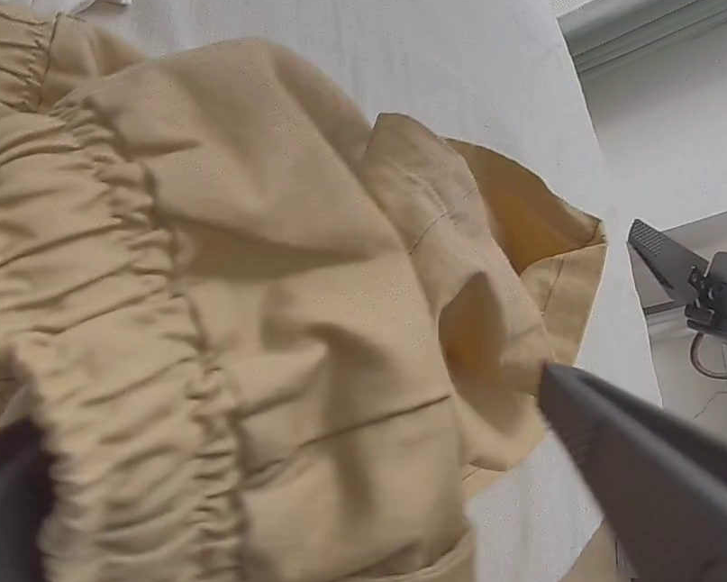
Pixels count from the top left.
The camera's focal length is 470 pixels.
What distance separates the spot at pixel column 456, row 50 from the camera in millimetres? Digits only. 413
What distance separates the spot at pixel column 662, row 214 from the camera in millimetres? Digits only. 1754
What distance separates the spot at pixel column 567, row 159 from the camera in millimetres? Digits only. 705
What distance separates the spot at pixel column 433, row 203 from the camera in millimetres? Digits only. 156
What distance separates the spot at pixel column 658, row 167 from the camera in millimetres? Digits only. 1729
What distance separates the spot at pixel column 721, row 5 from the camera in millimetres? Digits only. 1366
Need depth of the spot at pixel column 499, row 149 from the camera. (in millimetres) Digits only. 446
